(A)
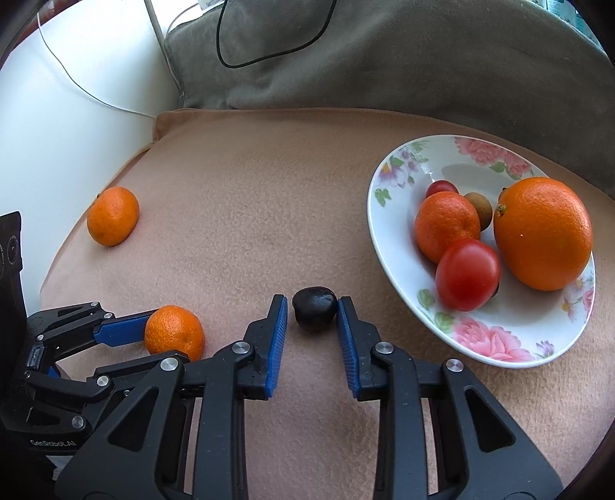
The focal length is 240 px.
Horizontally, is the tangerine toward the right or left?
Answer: right
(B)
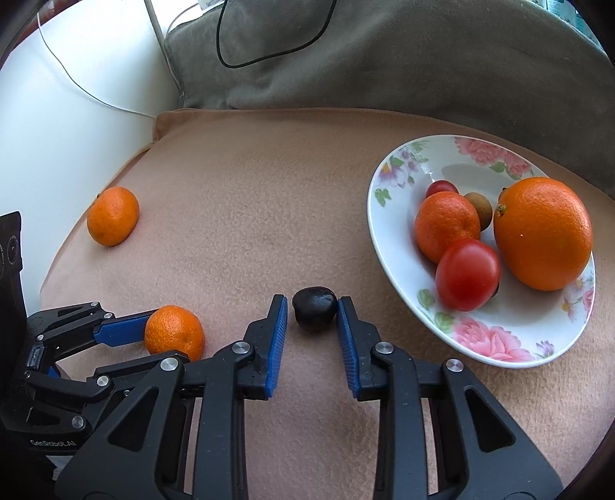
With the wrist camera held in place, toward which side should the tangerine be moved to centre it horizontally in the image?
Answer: left
